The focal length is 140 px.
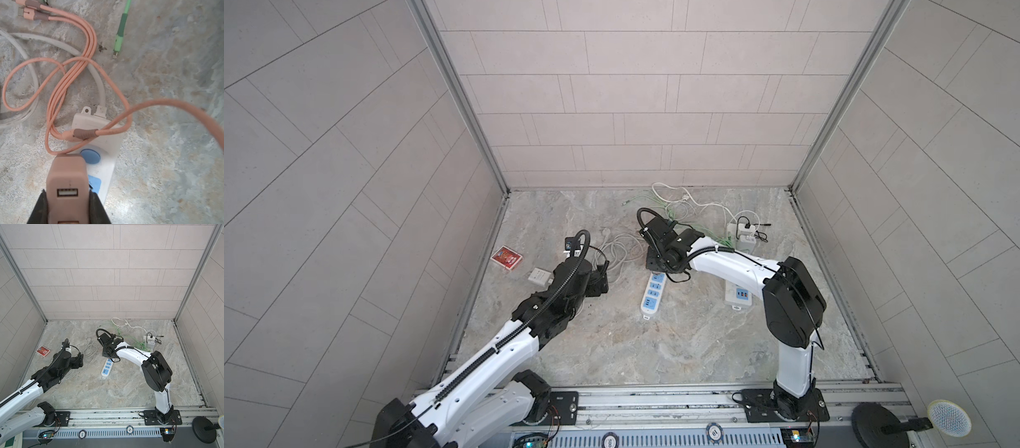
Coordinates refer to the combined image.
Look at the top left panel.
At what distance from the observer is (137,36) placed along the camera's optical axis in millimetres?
179

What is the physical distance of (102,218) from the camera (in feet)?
0.203

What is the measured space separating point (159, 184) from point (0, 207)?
20.6 cm

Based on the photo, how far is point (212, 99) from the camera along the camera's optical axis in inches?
7.39

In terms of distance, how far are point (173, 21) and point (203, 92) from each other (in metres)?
0.078

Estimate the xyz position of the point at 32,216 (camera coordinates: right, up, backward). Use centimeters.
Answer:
(-3.4, -4.3, -5.5)

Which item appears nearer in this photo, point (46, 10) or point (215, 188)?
point (46, 10)

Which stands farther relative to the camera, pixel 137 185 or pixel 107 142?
pixel 137 185

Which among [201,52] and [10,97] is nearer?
[10,97]

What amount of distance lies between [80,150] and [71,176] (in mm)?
77

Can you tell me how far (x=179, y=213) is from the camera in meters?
0.184

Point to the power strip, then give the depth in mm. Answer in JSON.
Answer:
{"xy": [113, 150], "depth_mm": 148}

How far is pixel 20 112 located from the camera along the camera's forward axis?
162 millimetres

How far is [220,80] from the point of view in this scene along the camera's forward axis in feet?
0.618

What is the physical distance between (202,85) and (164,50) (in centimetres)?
5.2

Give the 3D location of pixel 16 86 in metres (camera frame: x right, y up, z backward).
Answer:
(-0.122, 0.032, -0.162)

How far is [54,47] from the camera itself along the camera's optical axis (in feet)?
0.551

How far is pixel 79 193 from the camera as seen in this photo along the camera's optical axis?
2.71 inches
